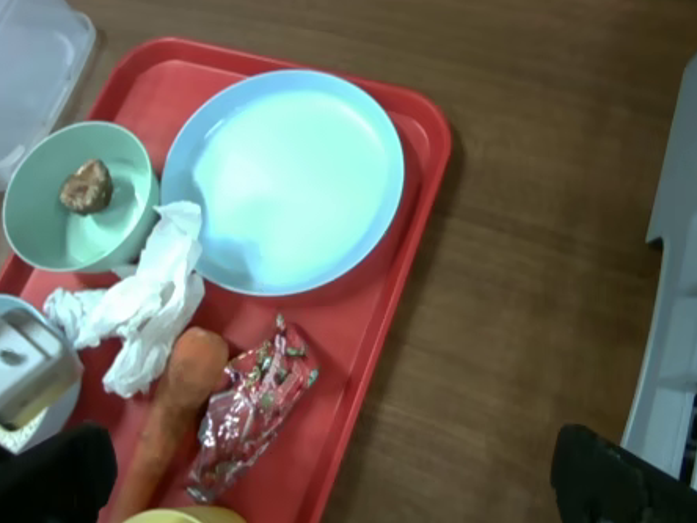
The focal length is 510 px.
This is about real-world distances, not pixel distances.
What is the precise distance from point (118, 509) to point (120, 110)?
0.321 metres

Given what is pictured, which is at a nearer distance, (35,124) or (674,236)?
(674,236)

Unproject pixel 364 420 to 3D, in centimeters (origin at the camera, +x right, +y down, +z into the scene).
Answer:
(1.1, 10.6, 34.1)

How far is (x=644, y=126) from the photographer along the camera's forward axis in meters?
0.384

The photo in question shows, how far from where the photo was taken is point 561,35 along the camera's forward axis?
0.417m

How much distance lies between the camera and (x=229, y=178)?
0.402 m

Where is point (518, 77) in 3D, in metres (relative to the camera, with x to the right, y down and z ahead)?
(0.135, -0.146, 0.409)

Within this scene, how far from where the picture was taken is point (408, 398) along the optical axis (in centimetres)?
34.2

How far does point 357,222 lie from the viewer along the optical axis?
0.376 meters

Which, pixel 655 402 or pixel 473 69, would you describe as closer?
pixel 655 402

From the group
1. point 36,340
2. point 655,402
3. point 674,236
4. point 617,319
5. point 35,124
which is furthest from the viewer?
point 35,124

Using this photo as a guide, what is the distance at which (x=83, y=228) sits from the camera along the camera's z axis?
40.3cm

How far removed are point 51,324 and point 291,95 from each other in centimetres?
25.1

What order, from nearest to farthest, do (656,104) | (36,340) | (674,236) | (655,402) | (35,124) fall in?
(36,340) < (655,402) < (674,236) < (656,104) < (35,124)

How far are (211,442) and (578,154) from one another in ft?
1.087

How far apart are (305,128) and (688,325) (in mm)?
289

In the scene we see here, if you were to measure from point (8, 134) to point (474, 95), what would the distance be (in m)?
0.384

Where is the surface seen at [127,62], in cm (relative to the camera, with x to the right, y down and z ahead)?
(-19.6, -17.7, 44.2)

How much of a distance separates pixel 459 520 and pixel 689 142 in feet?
0.941

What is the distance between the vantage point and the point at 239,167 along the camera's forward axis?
40.4 centimetres

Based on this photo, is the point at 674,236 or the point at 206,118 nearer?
the point at 674,236

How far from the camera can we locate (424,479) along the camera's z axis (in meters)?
0.326

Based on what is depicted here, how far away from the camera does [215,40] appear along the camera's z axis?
457 mm
